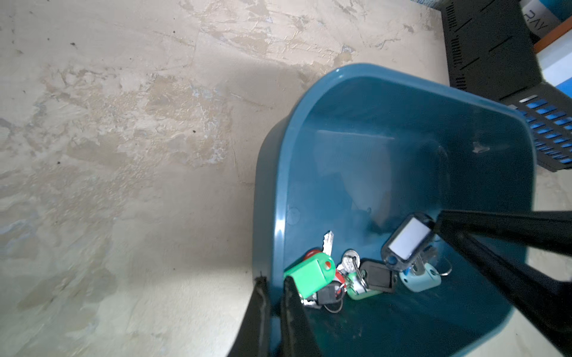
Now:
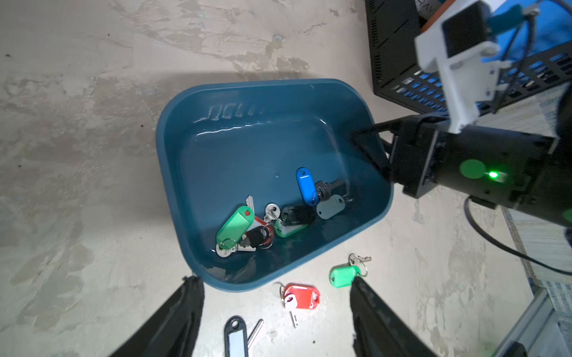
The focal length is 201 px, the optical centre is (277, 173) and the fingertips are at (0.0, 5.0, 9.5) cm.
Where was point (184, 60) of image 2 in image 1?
[247, 64]
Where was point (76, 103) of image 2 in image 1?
[130, 100]
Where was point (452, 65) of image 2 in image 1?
out of view
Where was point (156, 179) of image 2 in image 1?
[201, 196]
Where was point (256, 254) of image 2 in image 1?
[319, 315]
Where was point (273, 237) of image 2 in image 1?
[344, 296]
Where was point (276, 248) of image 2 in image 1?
[345, 314]
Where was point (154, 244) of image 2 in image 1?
[188, 280]
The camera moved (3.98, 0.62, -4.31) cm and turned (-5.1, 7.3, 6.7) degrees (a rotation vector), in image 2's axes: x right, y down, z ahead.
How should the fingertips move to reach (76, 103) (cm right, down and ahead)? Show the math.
In image 1: (130, 100)
Lens distortion: small
With the camera's turn undone = (130, 100) rotated by (5.1, -7.3, -6.7) degrees = (69, 91)
Disparity in y = 91 − 103 = -12 px
Pixels from centre = 91 − 173 = -82 px
Depth = (focal length × move down − pixels from centre × move ahead) / disparity = (201 × 0.62 − (-82) × (-4.31)) / (-12) = (124.62 − 353.42) / (-12) = -228.8 / (-12) = 19.1 cm
Right of the camera ≈ -19.2 cm
Down from the camera ≈ -6.2 cm
From the fingertips = (right, down, depth) − fingertips = (-19.2, -6.2, 19.1) − (0.0, 5.0, 9.5) = (-19.2, -11.2, 9.6) cm
Is that point where the fingertips would close? no
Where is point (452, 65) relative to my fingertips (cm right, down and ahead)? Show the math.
In image 1: out of view, so can't triangulate
Estimated depth ≈ 16.4 cm
Right of the camera ≈ 14.4 cm
Down from the camera ≈ -8.3 cm
From the fingertips = (right, down, depth) − fingertips = (14.4, -8.3, 16.4) − (0.0, 5.0, 9.5) = (14.4, -13.3, 6.9) cm
Is that point where the fingertips would close? no
